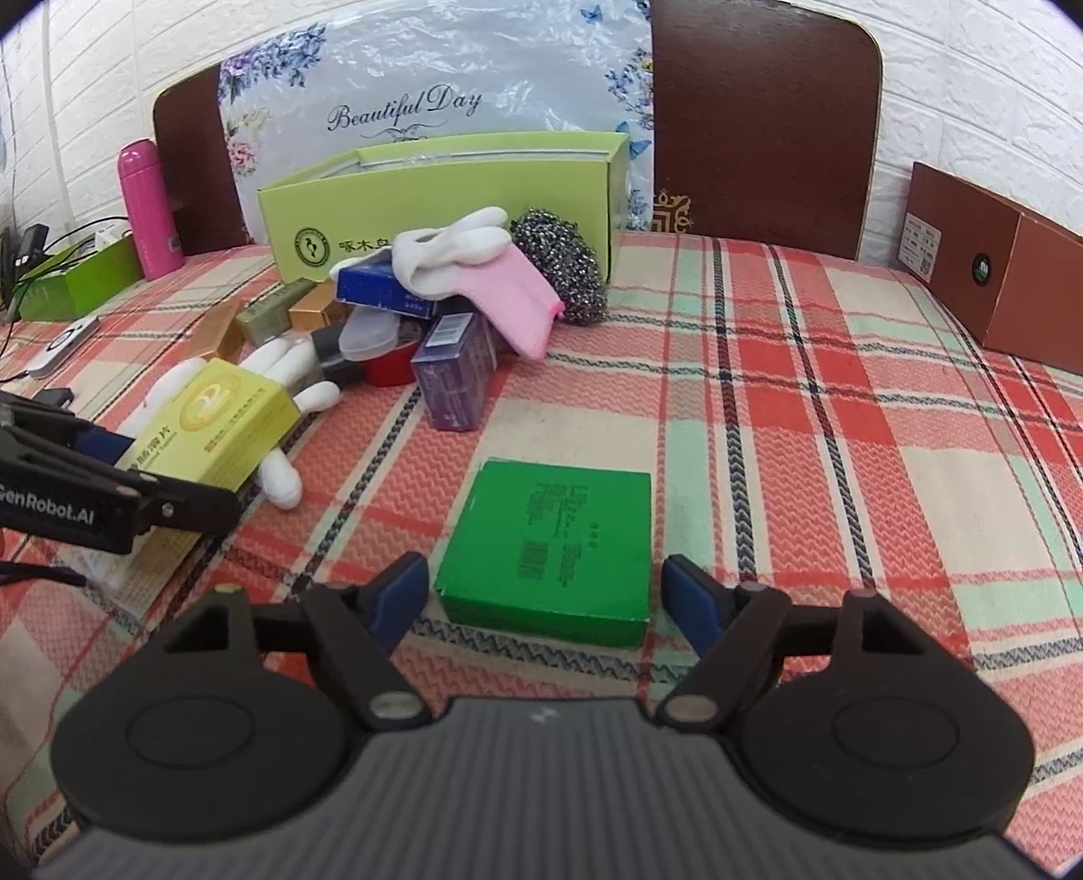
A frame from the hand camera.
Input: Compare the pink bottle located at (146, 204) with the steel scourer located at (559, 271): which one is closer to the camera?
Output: the steel scourer
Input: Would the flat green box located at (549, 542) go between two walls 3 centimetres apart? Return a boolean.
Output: false
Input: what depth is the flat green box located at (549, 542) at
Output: 13.8 centimetres
